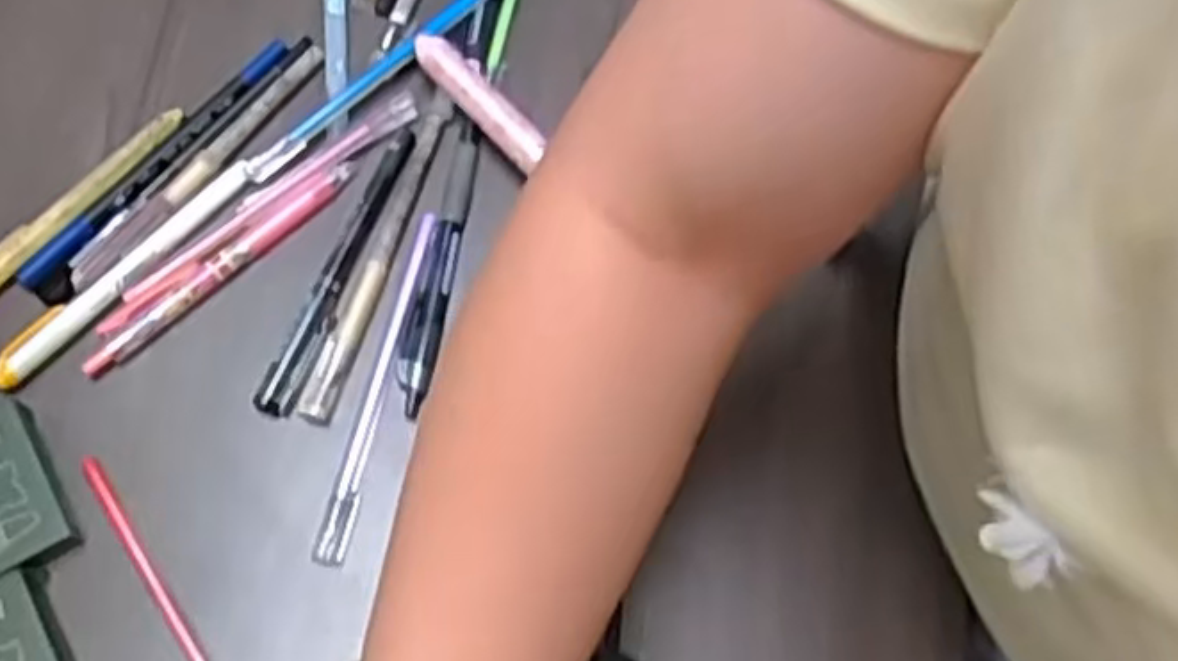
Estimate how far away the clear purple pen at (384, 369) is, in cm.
49.7
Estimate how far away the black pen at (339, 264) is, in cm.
51.4
